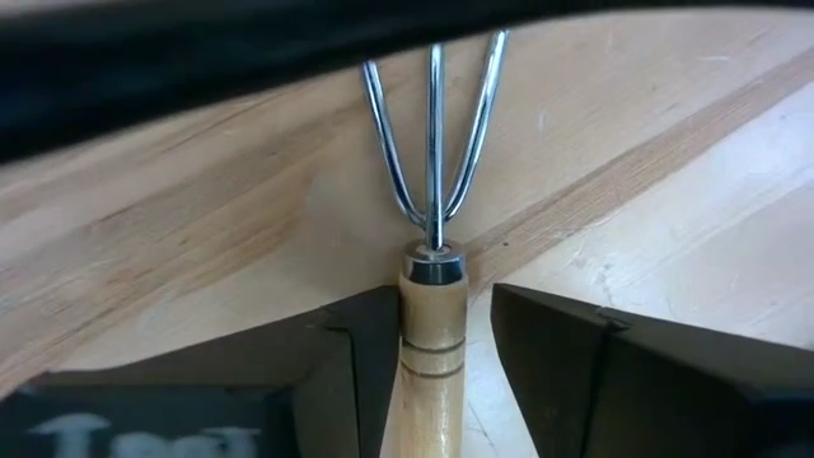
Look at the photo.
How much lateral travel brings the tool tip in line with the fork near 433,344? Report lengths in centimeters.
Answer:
Left by 0.4 centimeters.
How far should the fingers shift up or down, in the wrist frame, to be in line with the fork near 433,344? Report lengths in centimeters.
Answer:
Down by 0.8 centimeters.
